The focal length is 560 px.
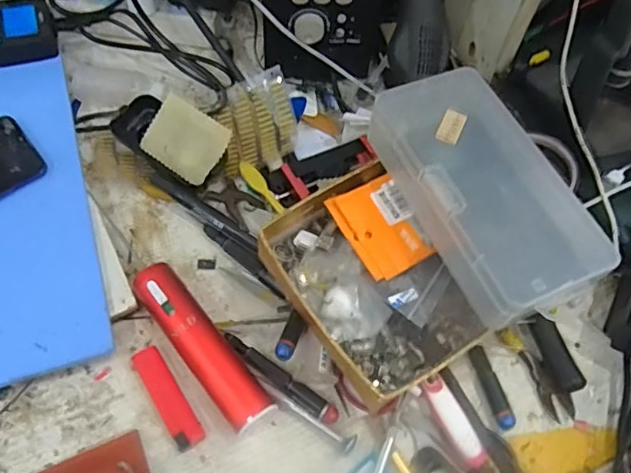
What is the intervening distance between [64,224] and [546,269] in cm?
37.4

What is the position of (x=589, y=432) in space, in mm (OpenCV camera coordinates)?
(204, 146, 419)

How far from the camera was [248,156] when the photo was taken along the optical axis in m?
0.510

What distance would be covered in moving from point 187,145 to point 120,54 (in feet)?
0.559

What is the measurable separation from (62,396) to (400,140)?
0.312 metres

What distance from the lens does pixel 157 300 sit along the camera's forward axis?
41.7cm

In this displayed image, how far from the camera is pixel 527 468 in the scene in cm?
40.4

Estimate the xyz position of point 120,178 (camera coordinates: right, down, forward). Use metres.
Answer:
(-0.177, -0.053, 0.505)

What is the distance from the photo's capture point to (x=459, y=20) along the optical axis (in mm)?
604

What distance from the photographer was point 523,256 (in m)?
0.396

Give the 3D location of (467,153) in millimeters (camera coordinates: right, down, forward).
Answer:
(112, -61, 414)

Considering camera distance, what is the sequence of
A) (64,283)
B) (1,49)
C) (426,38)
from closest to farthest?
(64,283), (426,38), (1,49)

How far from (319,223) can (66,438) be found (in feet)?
0.799

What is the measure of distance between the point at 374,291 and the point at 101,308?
8.22 inches

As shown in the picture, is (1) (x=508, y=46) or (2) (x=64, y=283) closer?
(2) (x=64, y=283)

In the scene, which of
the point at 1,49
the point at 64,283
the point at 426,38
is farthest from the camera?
the point at 1,49

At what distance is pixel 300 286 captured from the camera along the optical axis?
1.339ft

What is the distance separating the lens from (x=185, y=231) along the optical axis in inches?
19.14

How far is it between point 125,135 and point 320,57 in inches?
7.74

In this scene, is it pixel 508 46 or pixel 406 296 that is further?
pixel 508 46

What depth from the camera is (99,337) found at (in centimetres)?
41.9

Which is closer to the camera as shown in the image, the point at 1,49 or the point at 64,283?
the point at 64,283

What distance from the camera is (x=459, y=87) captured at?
1.387 ft
